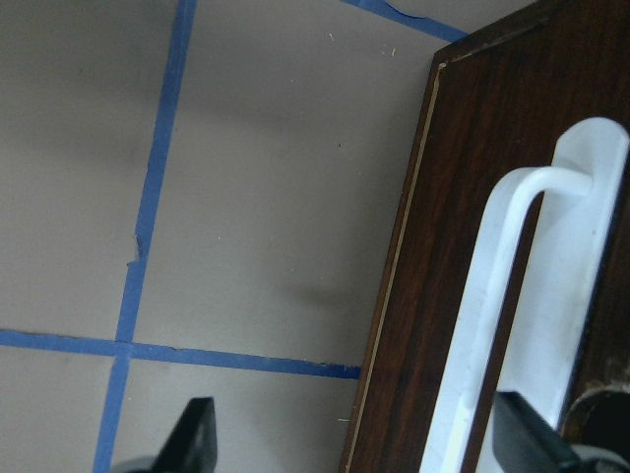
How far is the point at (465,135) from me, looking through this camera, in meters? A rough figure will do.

I'd say 0.26 meters.

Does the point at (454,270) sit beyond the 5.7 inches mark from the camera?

yes

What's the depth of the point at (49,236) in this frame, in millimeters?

Roughly 258 millimeters.

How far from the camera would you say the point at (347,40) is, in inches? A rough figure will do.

About 12 inches from the camera.

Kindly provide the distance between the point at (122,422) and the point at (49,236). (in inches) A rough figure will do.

My estimate is 5 inches.

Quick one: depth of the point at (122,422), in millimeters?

Estimated at 283 millimeters.

